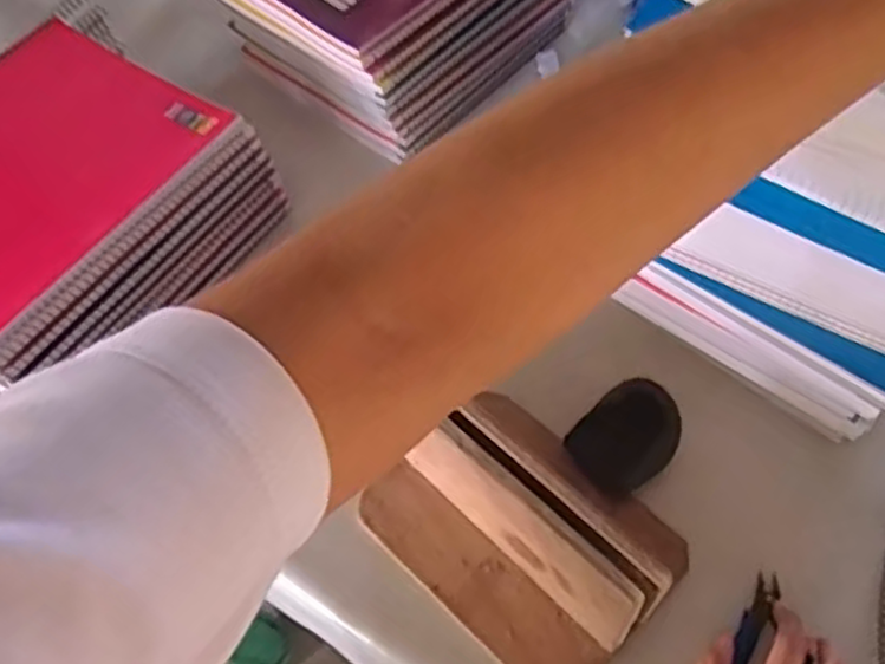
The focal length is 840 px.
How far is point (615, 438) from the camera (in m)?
0.595
